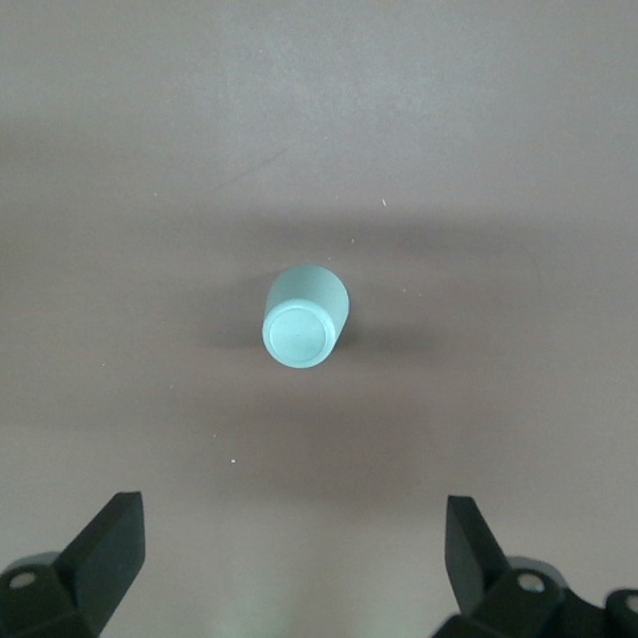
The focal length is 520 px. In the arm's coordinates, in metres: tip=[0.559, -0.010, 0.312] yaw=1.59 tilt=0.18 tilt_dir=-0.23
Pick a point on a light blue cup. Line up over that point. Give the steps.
Light blue cup: pixel (309, 298)
Going straight down, the gripper lands at: (331, 305)
Gap right in the picture ~ -0.016 m
Gap up in the picture ~ 0.007 m
Picture right, in the arm's axes = (cos(yaw), sin(yaw)) = (cos(1.59), sin(1.59)) = (-0.019, 1.000)
Picture up, in the arm's axes = (-sin(yaw), cos(yaw)) = (-1.000, -0.019)
Move = gap right * picture right + gap up * picture up = -0.016 * (-0.019, 1.000) + 0.007 * (-1.000, -0.019) = (-0.007, -0.016) m
Goal = tip + move = (0.559, -0.010) + (-0.007, -0.016) = (0.552, -0.026) m
Distance to move = sqrt((-0.007)**2 + (-0.016)**2) = 0.017 m
Lined up before moving (within 0.02 m)? 0.017 < 0.02, so yes
